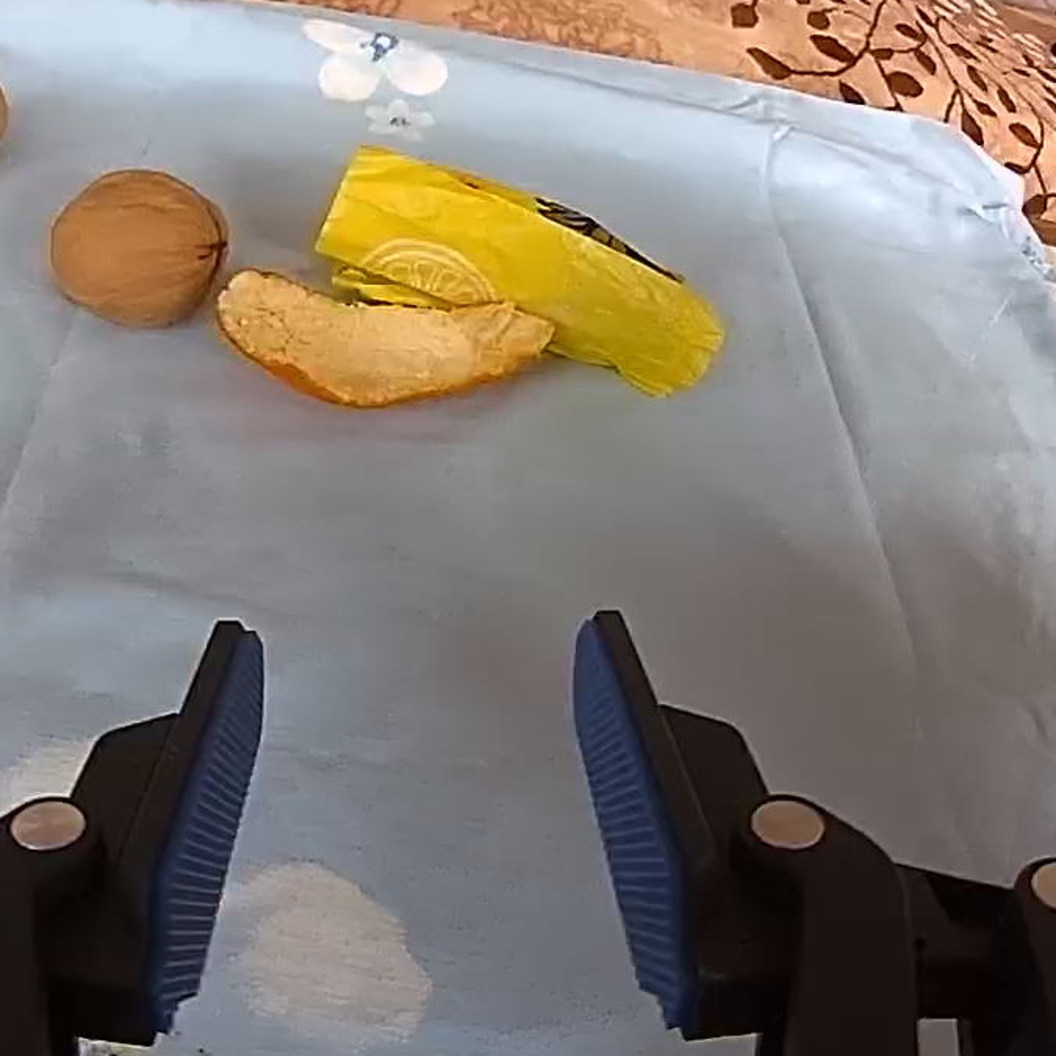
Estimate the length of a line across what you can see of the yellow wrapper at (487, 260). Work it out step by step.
Physical size ≈ 9.7 cm
Opposite edges: (327, 209), (723, 337)
Size in the image = √((723 − 327)² + (337 − 209)²) = 416 px
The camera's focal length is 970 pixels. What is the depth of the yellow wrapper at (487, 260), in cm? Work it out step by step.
Depth = focal length × physical size ÷ size in the image = 970 × 9.7 ÷ 416 = 22.6 cm
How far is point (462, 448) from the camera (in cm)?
20.8
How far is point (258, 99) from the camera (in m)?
0.291
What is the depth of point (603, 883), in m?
0.144
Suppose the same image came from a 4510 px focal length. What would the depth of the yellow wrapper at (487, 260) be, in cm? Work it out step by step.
Depth = focal length × physical size ÷ size in the image = 4510 × 9.7 ÷ 416 = 105.2 cm
